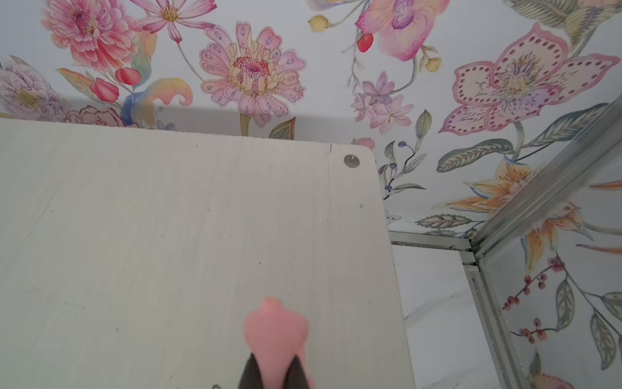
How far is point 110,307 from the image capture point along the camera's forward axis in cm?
14.8

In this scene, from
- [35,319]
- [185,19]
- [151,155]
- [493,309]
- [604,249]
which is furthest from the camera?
[493,309]

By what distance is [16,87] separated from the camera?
40.3cm

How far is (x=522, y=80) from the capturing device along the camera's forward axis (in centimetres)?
42.3

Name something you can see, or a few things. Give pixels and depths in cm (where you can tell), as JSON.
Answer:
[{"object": "top board", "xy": [89, 252], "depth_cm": 16.5}, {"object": "held pig", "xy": [276, 334]}]

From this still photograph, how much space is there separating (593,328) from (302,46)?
53.9 cm

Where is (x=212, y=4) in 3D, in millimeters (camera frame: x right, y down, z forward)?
(-121, -214, 344)

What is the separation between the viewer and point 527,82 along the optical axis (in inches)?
16.70

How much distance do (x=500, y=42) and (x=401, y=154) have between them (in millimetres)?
186

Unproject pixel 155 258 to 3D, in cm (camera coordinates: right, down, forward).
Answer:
(-9.8, 3.7, 17.0)

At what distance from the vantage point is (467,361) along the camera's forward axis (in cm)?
50.7

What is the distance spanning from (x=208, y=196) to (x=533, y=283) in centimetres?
59.6

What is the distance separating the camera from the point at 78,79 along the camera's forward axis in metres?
0.401

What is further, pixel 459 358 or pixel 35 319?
pixel 459 358

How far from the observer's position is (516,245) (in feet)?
1.989

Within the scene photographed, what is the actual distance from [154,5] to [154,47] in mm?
52

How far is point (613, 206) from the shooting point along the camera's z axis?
1.504 ft

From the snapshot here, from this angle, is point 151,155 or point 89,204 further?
point 151,155
